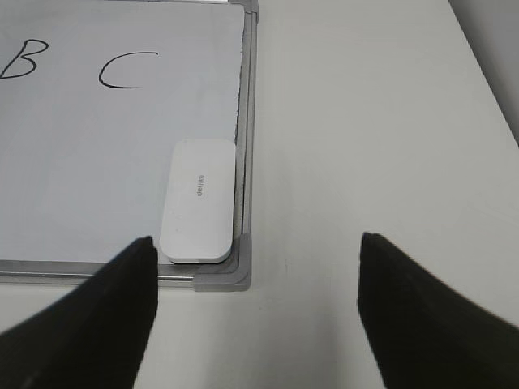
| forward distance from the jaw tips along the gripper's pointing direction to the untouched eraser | 210 mm. |
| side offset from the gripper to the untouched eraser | Left by 48 mm. |
